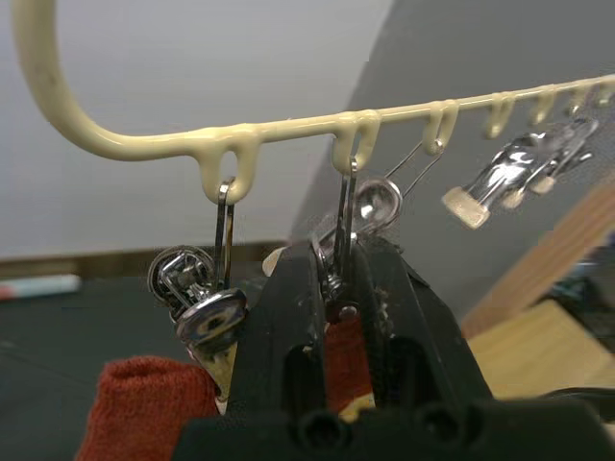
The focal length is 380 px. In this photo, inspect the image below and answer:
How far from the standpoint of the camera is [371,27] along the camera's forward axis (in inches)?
34.22

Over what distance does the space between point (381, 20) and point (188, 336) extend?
955 millimetres

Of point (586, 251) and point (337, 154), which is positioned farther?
point (586, 251)

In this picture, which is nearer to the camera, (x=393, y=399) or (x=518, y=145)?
(x=393, y=399)

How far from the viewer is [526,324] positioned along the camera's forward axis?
1.621ft

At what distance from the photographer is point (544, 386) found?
0.416 meters

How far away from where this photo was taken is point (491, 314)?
50.3cm

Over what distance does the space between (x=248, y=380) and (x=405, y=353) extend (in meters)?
0.027

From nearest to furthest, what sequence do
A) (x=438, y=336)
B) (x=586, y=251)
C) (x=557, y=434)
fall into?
(x=557, y=434)
(x=438, y=336)
(x=586, y=251)

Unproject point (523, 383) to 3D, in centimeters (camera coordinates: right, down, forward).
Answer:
(23.7, 17.2, 40.8)

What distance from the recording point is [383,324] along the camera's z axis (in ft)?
0.221

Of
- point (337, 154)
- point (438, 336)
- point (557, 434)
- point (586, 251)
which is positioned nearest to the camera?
point (557, 434)

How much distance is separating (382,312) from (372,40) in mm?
961

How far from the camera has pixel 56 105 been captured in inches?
2.89

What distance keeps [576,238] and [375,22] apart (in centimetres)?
67.3

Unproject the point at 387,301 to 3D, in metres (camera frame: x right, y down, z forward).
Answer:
(0.015, 0.014, 0.072)

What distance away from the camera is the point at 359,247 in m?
0.092

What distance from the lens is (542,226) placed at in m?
0.455

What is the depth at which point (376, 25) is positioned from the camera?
87.2cm

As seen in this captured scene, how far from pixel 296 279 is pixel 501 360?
1.413 feet

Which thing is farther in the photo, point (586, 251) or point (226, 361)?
point (586, 251)

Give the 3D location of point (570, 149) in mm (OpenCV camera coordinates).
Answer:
(123, -37, 175)

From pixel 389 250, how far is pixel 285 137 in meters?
0.036
